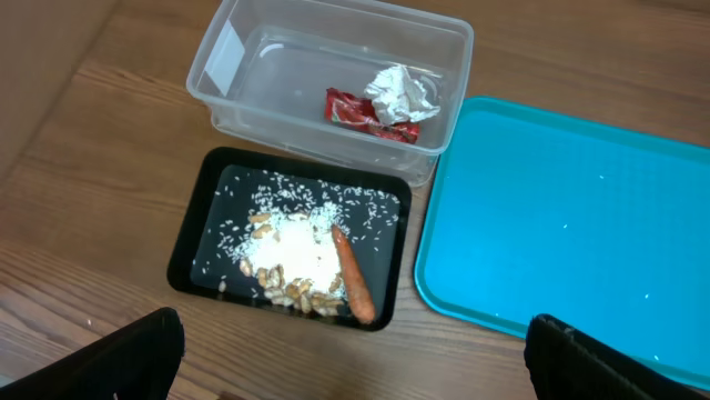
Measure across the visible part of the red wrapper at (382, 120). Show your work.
Physical size ~ 13.4 cm
Opposite edges: (326, 102), (419, 133)
Size in pixels = sqrt((419 - 326)**2 + (133 - 102)**2) = 98 px
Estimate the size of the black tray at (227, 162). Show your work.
Physical size ~ 27.7 cm
Opposite edges: (185, 217), (401, 257)
Size in pixels = sqrt((401 - 185)**2 + (257 - 217)**2) = 220 px
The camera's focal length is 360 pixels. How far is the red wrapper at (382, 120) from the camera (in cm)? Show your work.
Depth = focal length * physical size / size in pixels = 360 * 13.4 / 98 = 49.2 cm
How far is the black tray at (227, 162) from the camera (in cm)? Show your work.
Depth = focal length * physical size / size in pixels = 360 * 27.7 / 220 = 45.3 cm
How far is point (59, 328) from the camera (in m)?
0.44
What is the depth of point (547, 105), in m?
0.52
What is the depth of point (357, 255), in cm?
46.2
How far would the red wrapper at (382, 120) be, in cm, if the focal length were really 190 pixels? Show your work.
Depth = focal length * physical size / size in pixels = 190 * 13.4 / 98 = 26.0 cm
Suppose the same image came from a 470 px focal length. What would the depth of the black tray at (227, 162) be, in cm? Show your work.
Depth = focal length * physical size / size in pixels = 470 * 27.7 / 220 = 59.2 cm
